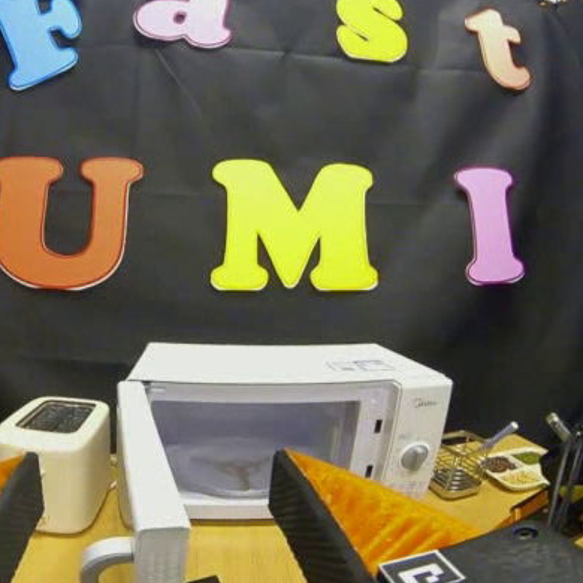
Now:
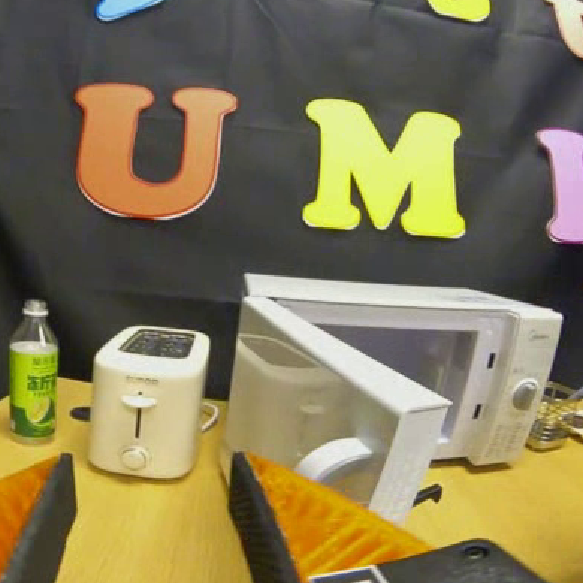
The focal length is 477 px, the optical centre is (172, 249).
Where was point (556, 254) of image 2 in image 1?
[479, 296]
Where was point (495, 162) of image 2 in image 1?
[411, 207]
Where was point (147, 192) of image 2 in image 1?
[59, 263]
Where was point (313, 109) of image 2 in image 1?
[219, 172]
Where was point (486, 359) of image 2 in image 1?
[372, 425]
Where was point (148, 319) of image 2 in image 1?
[60, 387]
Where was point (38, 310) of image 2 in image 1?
out of view
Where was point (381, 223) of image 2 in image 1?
[290, 282]
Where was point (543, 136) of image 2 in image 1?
[462, 177]
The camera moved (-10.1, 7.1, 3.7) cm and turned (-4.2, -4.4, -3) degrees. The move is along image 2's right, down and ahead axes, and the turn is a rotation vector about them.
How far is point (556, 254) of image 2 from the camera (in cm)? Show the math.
Same point in image 1: (479, 296)
Lens distortion: too large to triangulate
Depth by eye ≈ 76.7 cm
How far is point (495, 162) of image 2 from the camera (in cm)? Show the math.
Same point in image 1: (411, 207)
Lens distortion: too large to triangulate
Depth by eye ≈ 80.3 cm
